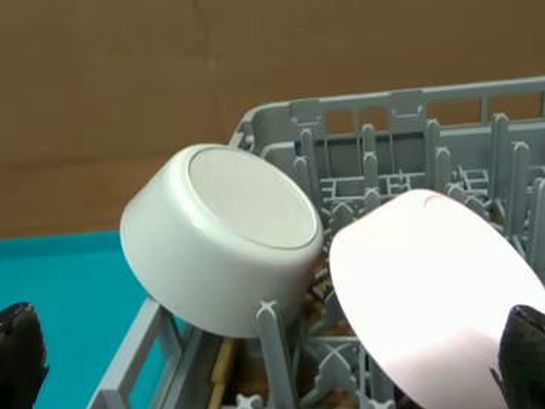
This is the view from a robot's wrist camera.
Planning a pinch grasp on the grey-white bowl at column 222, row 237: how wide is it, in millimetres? ~102 millimetres
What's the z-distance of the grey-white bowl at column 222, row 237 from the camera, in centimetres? ~23.0 centimetres
